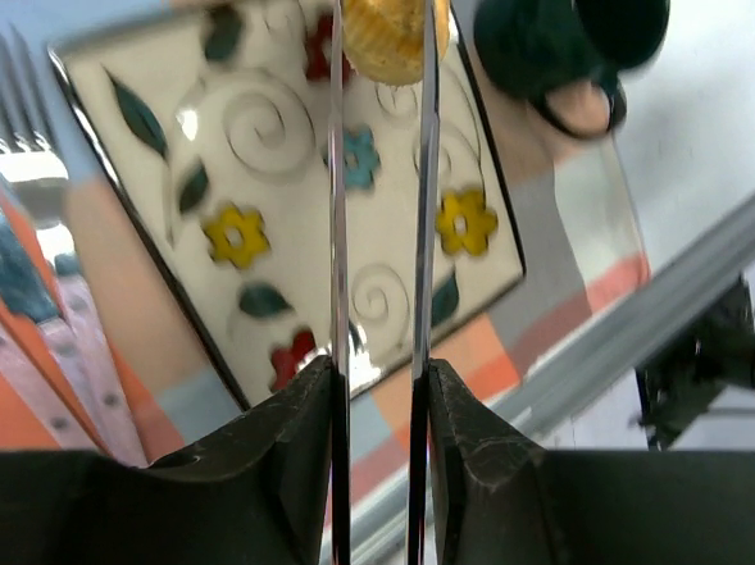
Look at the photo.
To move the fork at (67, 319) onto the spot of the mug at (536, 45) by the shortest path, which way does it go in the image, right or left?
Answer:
Right.
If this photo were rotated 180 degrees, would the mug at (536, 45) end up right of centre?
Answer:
No.
